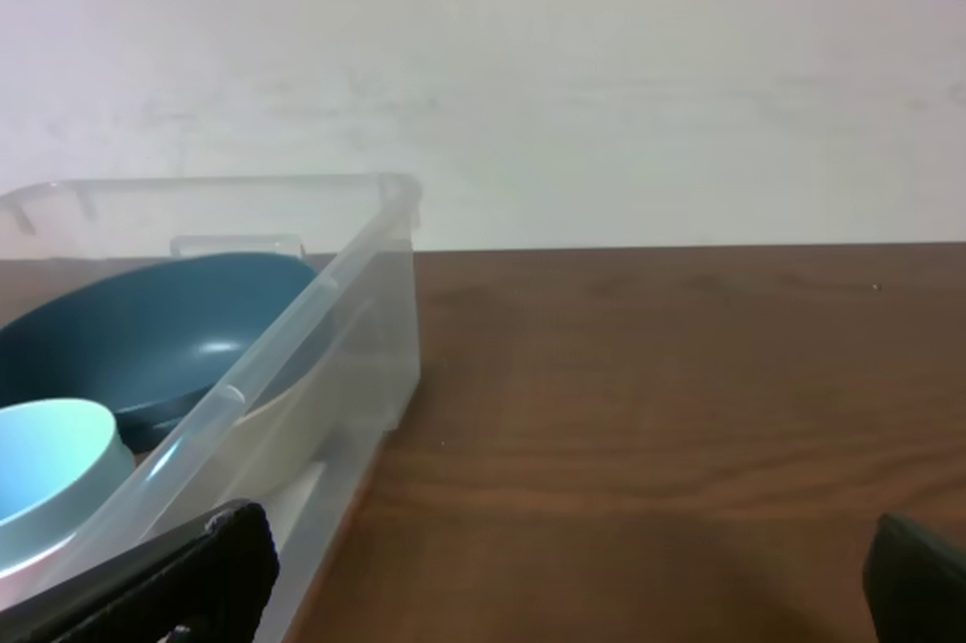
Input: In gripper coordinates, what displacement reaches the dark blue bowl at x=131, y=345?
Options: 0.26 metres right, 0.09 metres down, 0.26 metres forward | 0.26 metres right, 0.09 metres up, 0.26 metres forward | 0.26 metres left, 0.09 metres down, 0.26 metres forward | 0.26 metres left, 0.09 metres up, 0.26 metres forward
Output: 0.26 metres left, 0.09 metres down, 0.26 metres forward
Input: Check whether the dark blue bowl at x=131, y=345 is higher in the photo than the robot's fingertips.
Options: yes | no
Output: yes
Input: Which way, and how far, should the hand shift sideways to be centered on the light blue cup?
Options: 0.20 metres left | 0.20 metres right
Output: 0.20 metres left
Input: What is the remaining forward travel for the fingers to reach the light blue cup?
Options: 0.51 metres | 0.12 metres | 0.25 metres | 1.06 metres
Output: 0.12 metres
